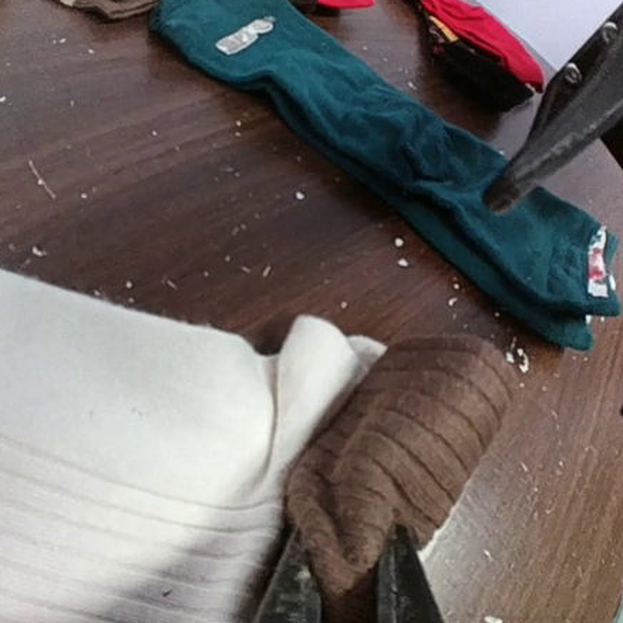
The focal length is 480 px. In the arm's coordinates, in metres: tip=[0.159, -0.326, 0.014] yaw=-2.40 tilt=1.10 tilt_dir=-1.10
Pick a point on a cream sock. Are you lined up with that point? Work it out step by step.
Cream sock: at (86, 453)
Going straight down, the gripper lands at: (348, 547)
Offset right in the image ≈ -0.057 m
Offset up in the image ≈ 0.013 m
Image right, in the arm's axes = (cos(yaw), sin(yaw)) = (cos(-2.40), sin(-2.40)) = (-0.737, -0.675)
Image up, in the arm's axes = (-sin(yaw), cos(yaw)) = (0.675, -0.737)
Move = offset right * image right + offset up * image up = -0.057 * (-0.737, -0.675) + 0.013 * (0.675, -0.737) = (0.051, 0.029) m
Goal = tip + move = (0.159, -0.326) + (0.051, 0.029) = (0.210, -0.297) m
Distance to move = sqrt(0.051^2 + 0.029^2) = 0.059 m
Lined up (within 0.02 m)? 0.059 >= 0.02, so no
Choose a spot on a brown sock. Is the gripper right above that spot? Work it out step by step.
Brown sock: at (393, 460)
Going straight down, the gripper lands at: (348, 547)
Offset right in the image ≈ -0.001 m
Offset up in the image ≈ 0.016 m
Image right, in the arm's axes = (cos(yaw), sin(yaw)) = (cos(-2.40), sin(-2.40)) = (-0.737, -0.675)
Image up, in the arm's axes = (-sin(yaw), cos(yaw)) = (0.675, -0.737)
Move = offset right * image right + offset up * image up = -0.001 * (-0.737, -0.675) + 0.016 * (0.675, -0.737) = (0.012, -0.011) m
Goal = tip + move = (0.159, -0.326) + (0.012, -0.011) = (0.171, -0.337) m
Distance to move = sqrt(0.012^2 + (-0.011)^2) = 0.016 m
Lined up (within 0.02 m)? 0.016 < 0.02, so yes
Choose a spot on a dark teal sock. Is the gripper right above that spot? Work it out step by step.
Dark teal sock: at (424, 164)
Going straight down, the gripper lands at: (348, 547)
Offset right in the image ≈ 0.038 m
Offset up in the image ≈ 0.148 m
Image right, in the arm's axes = (cos(yaw), sin(yaw)) = (cos(-2.40), sin(-2.40)) = (-0.737, -0.675)
Image up, in the arm's axes = (-sin(yaw), cos(yaw)) = (0.675, -0.737)
Move = offset right * image right + offset up * image up = 0.038 * (-0.737, -0.675) + 0.148 * (0.675, -0.737) = (0.072, -0.135) m
Goal = tip + move = (0.159, -0.326) + (0.072, -0.135) = (0.231, -0.461) m
Distance to move = sqrt(0.072^2 + (-0.135)^2) = 0.153 m
Lined up (within 0.02 m)? 0.153 >= 0.02, so no
